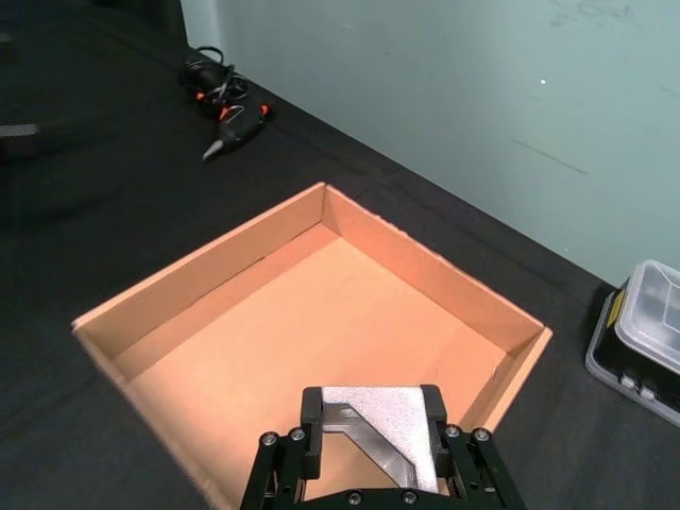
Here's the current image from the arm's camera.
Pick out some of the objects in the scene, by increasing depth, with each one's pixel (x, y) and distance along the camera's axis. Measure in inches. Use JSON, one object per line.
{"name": "clear plastic container", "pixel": [648, 322], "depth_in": 10.4}
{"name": "brown cardboard box", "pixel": [217, 350], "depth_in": 10.5}
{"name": "black orange tool", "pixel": [238, 123], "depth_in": 16.7}

